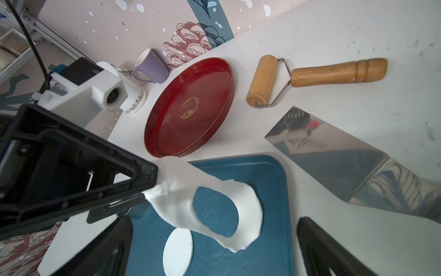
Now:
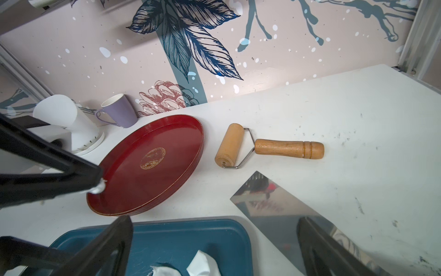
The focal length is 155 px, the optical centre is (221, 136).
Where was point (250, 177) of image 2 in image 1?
[286, 114]
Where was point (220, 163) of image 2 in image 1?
[252, 103]
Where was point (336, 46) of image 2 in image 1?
out of view
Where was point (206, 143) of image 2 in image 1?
[237, 84]
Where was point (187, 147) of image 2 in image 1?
[218, 92]
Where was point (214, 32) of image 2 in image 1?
out of view
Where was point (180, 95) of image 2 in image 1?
[203, 36]
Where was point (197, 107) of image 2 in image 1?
[224, 46]
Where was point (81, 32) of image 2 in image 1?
out of view
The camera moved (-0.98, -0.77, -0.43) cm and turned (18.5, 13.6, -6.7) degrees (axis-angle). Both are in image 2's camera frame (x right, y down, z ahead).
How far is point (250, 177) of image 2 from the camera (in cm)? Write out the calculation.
Same point in image 1: (286, 114)
Lens distortion: small
Without the rotation = (286, 114) rotated by (-18.5, -13.6, 6.7) degrees = (245, 170)
Disparity in y = 170 - 177 = -7 px, too small to triangulate
Depth ≈ 28.8 cm
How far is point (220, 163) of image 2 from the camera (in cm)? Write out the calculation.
Same point in image 1: (252, 103)
Lens distortion: small
Without the rotation = (252, 103) rotated by (-18.5, -13.6, 6.7) degrees = (215, 155)
Disparity in y = 155 - 163 = -8 px, too small to triangulate
Depth ≈ 31.0 cm
